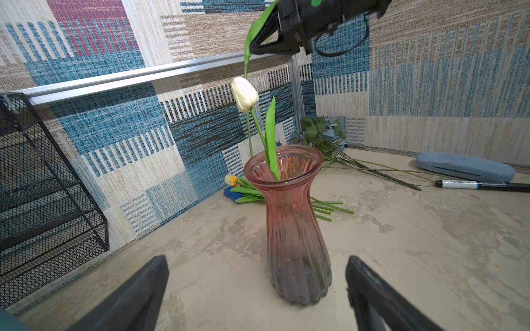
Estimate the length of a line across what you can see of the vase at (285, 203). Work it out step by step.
True size ≈ 22.1 cm
Opposite edges: (281, 146), (294, 302)
Apparent size = √((294 − 281)² + (302 − 146)²) = 157 px
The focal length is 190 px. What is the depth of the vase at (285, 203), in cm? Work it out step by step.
Depth = focal length × true size ÷ apparent size = 190 × 22.1 ÷ 157 = 26.7 cm
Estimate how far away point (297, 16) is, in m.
0.262
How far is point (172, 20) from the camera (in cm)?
50.7
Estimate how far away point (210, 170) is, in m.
0.666
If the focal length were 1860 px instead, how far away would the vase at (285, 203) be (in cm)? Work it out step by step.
Depth = focal length × true size ÷ apparent size = 1860 × 22.1 ÷ 157 = 261.8 cm
